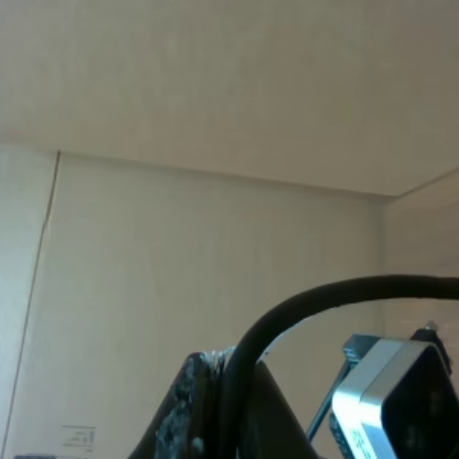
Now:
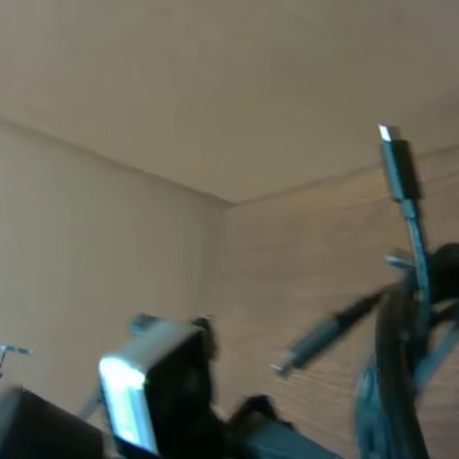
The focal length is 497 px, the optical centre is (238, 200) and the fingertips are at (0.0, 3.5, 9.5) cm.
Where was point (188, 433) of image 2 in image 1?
out of view
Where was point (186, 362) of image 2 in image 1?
[425, 384]
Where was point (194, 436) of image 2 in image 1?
out of view
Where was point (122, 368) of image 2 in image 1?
[354, 402]
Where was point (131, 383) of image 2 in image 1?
[367, 418]
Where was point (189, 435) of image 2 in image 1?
out of view
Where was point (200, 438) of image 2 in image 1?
out of view
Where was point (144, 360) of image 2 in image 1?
[376, 391]
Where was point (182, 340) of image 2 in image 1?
[413, 361]
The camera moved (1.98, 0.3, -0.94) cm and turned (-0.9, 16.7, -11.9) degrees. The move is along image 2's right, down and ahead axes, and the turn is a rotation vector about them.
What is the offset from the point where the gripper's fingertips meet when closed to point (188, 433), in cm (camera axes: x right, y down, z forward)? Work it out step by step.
In image 1: out of view, so can't triangulate
Depth: about 21.3 cm
Right of the camera = (x - centre x) * depth / focal length = (188 - 238) * 21.3 / 497 = -2.1 cm
Down from the camera = (y - centre y) * depth / focal length = (433 - 200) * 21.3 / 497 = 10.0 cm
From the fingertips = (right, down, depth) - fingertips = (-2.1, 10.0, 21.3) - (0.0, 3.5, 9.5) = (-2.1, 6.5, 11.8) cm
Would the fingertips close on that exact spot? no
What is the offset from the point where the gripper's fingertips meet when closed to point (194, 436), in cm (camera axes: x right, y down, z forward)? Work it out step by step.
In image 1: out of view, so can't triangulate
Depth: about 21.7 cm
Right of the camera = (x - centre x) * depth / focal length = (194 - 238) * 21.7 / 497 = -1.9 cm
Down from the camera = (y - centre y) * depth / focal length = (436 - 200) * 21.7 / 497 = 10.3 cm
From the fingertips = (right, down, depth) - fingertips = (-1.9, 10.3, 21.7) - (0.0, 3.5, 9.5) = (-1.9, 6.8, 12.2) cm
Would the fingertips close on that exact spot? no
